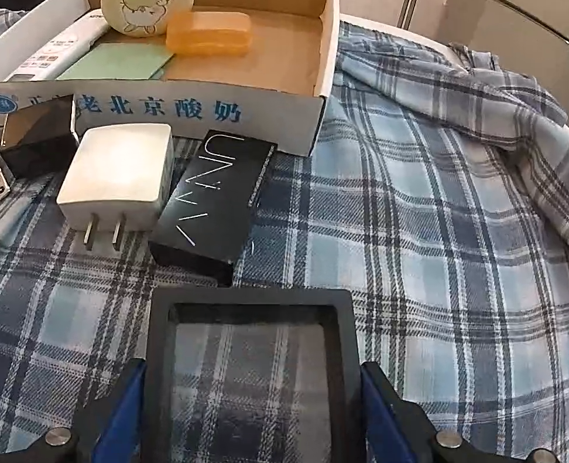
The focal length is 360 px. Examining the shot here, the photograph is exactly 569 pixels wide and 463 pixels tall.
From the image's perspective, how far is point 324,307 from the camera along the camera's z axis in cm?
12.2

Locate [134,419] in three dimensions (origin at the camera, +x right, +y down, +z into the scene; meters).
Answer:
(-0.043, 0.054, 0.087)

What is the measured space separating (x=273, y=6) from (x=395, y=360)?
290mm

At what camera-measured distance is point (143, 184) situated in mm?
136

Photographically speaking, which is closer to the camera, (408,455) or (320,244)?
(408,455)

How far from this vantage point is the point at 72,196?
0.424ft

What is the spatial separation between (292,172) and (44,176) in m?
0.13

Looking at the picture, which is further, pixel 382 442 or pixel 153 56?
pixel 153 56

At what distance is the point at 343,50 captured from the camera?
0.26m

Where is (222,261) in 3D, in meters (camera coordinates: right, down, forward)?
(-0.022, 0.010, 0.126)

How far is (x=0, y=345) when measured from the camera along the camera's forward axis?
0.354 feet

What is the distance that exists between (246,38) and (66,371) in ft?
0.74

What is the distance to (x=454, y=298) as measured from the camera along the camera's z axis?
150mm

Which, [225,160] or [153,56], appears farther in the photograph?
[153,56]

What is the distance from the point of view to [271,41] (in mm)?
249

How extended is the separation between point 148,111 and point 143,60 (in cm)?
8.1

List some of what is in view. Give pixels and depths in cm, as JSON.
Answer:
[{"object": "small black box", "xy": [37, 139], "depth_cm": 13.7}, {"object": "white charger plug", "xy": [116, 177], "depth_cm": 13.7}, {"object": "tray", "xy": [327, 56], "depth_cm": 17.1}, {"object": "black UNNY box", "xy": [213, 200], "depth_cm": 14.0}, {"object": "blue plaid cloth", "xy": [427, 232], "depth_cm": 17.0}, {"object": "black square frame case", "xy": [252, 391], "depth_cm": 11.7}]

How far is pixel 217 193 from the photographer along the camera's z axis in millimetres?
143
